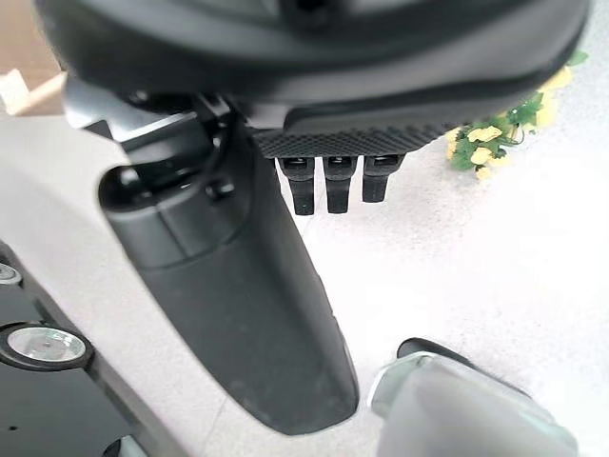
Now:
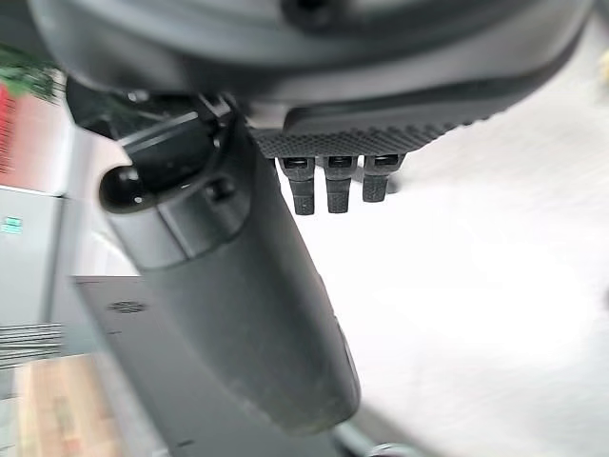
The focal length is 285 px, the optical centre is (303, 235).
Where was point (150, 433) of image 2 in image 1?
out of view
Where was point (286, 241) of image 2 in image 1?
on the gripper
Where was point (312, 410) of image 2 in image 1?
on the gripper
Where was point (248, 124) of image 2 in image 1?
on the gripper
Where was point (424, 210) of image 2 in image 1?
hidden
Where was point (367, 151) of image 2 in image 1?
on the gripper
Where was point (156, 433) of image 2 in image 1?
out of view
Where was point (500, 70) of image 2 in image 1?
on the gripper
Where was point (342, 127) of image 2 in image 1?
on the gripper
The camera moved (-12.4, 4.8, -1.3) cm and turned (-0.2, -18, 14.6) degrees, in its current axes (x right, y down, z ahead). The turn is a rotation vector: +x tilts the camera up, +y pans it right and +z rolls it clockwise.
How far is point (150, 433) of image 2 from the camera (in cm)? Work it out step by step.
Same point in image 1: out of view, so can't triangulate
Estimated depth ≈ 45.7 cm
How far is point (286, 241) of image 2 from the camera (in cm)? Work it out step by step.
Same point in image 1: it moves with the camera, so can't triangulate
Estimated depth ≈ 6.2 cm
